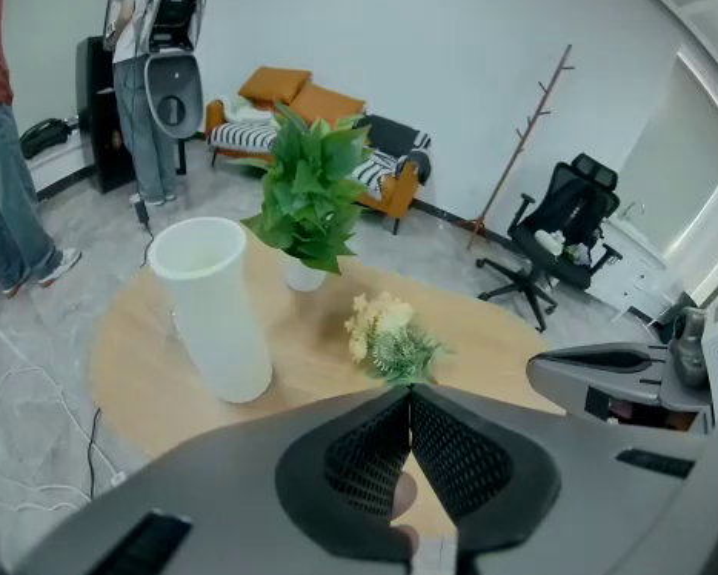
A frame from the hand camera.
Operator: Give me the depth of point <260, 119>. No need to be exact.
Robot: Depth: 157 centimeters.
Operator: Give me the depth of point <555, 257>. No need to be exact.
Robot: Depth: 92 centimeters.
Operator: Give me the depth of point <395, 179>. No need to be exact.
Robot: Depth: 131 centimeters.
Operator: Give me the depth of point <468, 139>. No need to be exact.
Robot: Depth: 146 centimeters.
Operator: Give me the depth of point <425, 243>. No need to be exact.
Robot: Depth: 159 centimeters.
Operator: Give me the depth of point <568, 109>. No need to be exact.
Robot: Depth: 98 centimeters.
